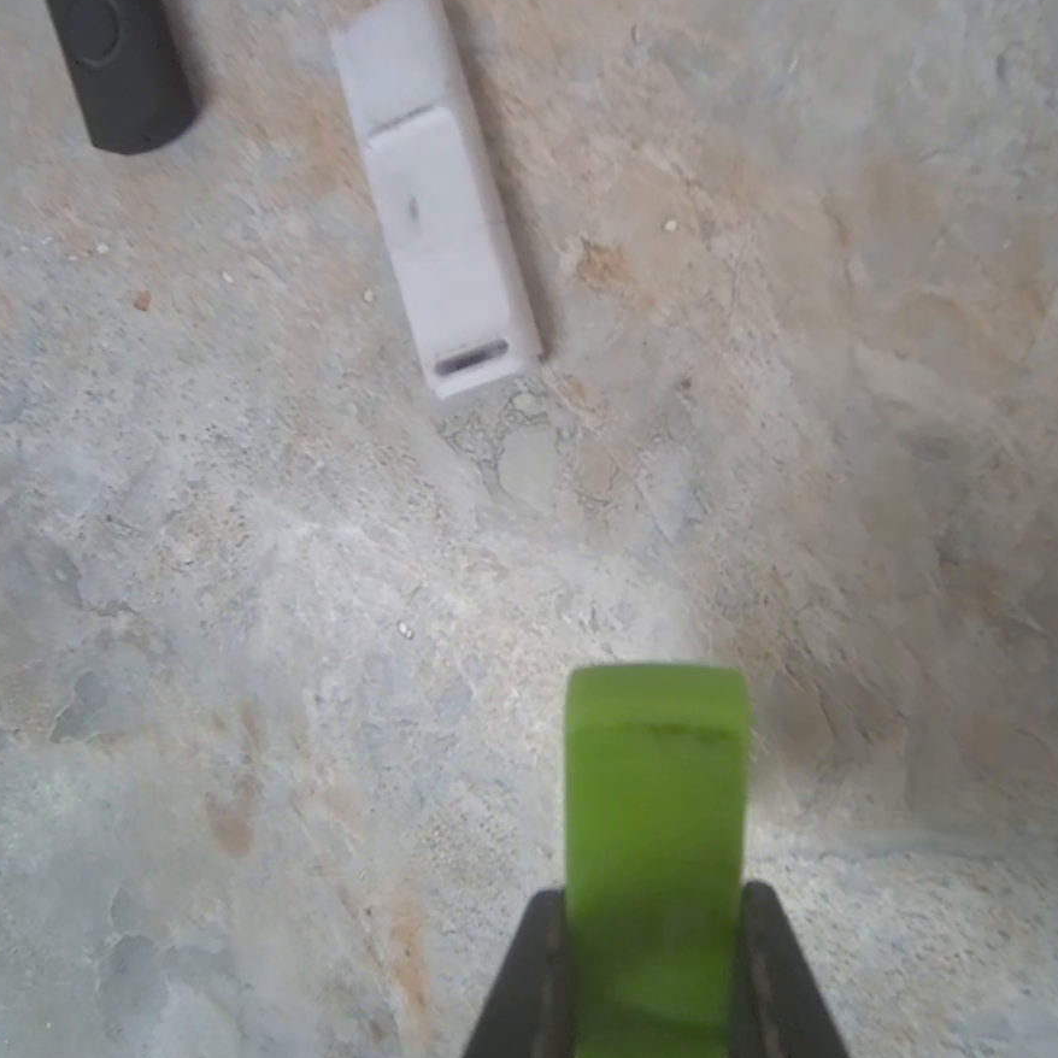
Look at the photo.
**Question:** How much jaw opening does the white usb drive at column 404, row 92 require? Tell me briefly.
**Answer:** Just about 0.019m.

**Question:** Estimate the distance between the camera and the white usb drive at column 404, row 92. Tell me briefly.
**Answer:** About 0.123m from the camera.

